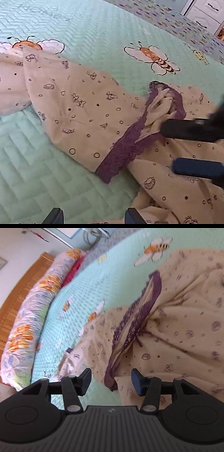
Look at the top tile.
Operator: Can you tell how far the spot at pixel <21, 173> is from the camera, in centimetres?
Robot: Approximately 21.3 cm
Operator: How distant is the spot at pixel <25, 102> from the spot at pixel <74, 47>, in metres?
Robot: Approximately 0.222 m
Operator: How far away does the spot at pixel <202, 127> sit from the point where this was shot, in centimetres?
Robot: Approximately 18.5 cm
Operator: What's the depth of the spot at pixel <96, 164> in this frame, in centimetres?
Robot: Approximately 24.8 cm
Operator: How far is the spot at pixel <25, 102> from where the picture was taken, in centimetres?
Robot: Approximately 27.8 cm
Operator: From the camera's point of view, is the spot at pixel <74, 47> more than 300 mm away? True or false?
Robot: True
